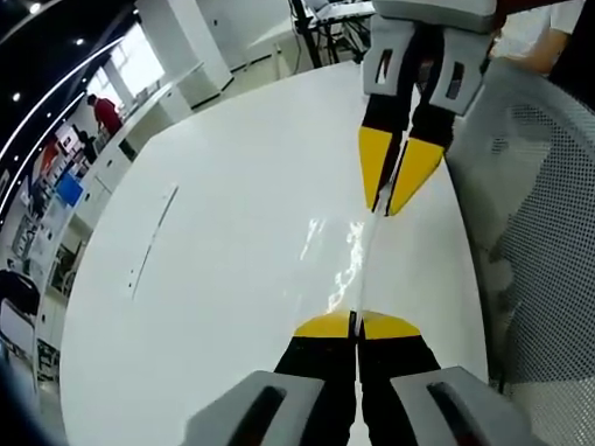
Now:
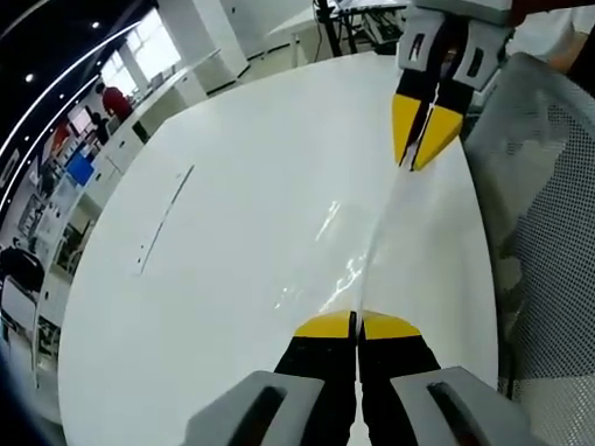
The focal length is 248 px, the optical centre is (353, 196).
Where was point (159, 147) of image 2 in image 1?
[145, 166]
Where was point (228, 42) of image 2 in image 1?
[210, 55]
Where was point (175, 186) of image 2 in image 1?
[163, 205]
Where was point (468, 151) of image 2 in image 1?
[450, 158]
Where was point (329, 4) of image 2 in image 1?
[307, 14]
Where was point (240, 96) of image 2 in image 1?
[224, 112]
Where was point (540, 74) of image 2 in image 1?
[523, 78]
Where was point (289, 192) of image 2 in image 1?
[275, 208]
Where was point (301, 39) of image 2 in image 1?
[283, 49]
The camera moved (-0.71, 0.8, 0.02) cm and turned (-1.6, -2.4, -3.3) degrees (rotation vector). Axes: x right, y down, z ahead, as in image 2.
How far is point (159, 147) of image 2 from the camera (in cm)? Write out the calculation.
Match in image 1: (145, 166)
Lens distortion: too large to triangulate
Depth ≈ 71.3 cm
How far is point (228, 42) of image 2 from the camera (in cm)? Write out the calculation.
Match in image 1: (210, 55)
Lens distortion: too large to triangulate
Depth ≈ 311.2 cm
